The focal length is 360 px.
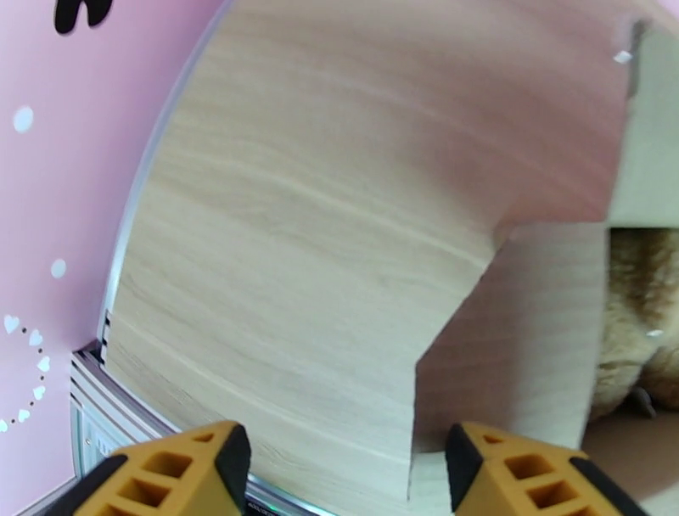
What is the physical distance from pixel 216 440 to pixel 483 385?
73 millimetres

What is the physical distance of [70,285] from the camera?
12.22 inches

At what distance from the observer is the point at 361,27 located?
10.00 inches

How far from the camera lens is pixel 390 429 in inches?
10.82

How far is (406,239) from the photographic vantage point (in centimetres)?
26.2

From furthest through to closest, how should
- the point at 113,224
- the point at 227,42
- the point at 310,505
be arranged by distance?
the point at 113,224 > the point at 310,505 > the point at 227,42

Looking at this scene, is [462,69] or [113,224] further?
[113,224]

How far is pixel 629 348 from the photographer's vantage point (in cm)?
22.8

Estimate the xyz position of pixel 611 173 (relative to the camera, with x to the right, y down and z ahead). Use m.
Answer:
(0.225, -0.077, 0.226)

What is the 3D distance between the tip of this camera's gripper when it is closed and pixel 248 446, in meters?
0.034

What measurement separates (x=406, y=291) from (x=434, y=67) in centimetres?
18.1

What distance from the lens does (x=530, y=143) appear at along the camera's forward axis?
239 mm

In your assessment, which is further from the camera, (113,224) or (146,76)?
(113,224)

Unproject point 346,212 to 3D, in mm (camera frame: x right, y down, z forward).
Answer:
(1, -39, 268)

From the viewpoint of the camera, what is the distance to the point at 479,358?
0.305 feet

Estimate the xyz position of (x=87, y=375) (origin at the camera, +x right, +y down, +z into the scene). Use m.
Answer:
(-0.326, 0.140, 0.340)

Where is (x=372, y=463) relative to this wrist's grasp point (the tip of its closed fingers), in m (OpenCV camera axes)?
(0.022, 0.128, 0.190)

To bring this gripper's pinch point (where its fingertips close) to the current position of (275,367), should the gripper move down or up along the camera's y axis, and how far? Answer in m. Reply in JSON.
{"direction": "down", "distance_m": 0.037}

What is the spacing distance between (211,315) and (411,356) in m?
0.172

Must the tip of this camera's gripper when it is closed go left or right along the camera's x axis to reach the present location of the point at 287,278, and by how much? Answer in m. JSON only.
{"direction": "left", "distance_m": 0.048}

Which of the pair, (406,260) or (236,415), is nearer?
(406,260)

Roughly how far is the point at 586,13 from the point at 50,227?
1.902 feet

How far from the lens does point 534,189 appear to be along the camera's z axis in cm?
24.1

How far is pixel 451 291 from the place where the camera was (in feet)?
0.849

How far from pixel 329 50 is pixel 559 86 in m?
0.199

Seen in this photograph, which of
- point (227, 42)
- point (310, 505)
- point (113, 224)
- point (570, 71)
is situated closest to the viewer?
point (570, 71)

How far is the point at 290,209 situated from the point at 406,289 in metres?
0.108
